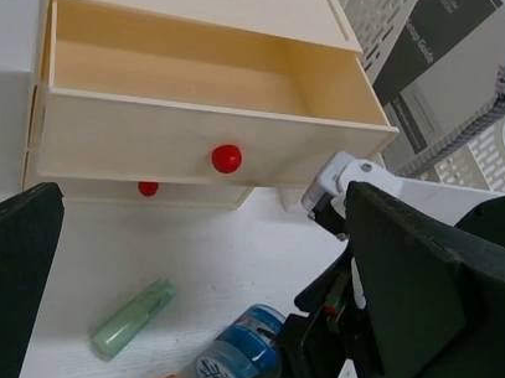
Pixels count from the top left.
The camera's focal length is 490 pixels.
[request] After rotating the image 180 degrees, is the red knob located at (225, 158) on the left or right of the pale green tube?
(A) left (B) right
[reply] (A) left
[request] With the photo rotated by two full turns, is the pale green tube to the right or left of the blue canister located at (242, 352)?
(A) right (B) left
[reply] (B) left
